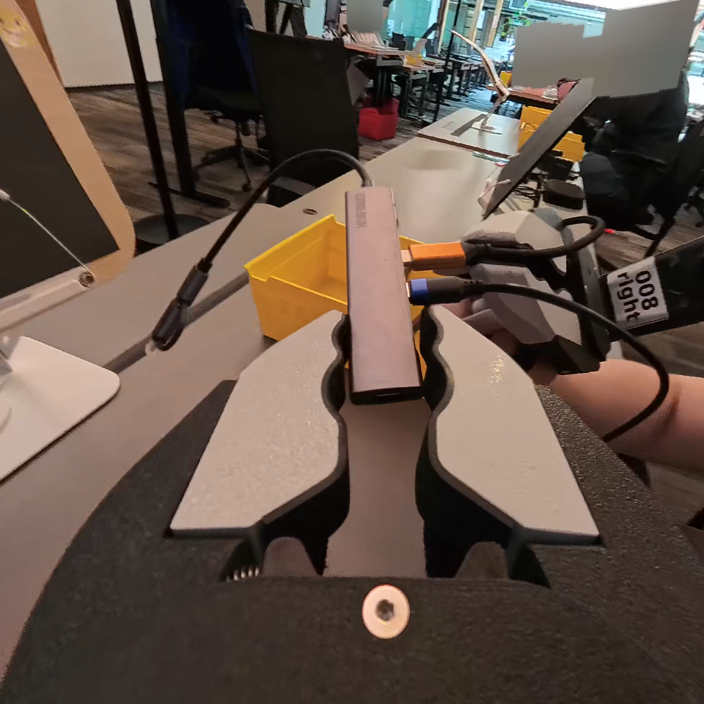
1. How far into the scene is pixel (401, 165), counting from the camera? Write numbers in words.
Fifty-three inches.
2. distance pixel (479, 158) and the dark grey hub at (375, 287)
Write numbers in words.
Sixty-nine inches.
3. Out of the orange plug at (433, 256) and the grey counter at (95, 422), which is closer in?
The orange plug.
4. I'd like the distance from the camera to the dark grey hub at (375, 287). Write numbers in words.
Five inches.
5. Tell me if pixel (410, 523) is farther away than the blue-collared plug at (420, 291). Write 1 for yes and 0 for no.
1
6. Can you tell me which is farther away, pixel (193, 82) or pixel (479, 158)?
Pixel (193, 82).
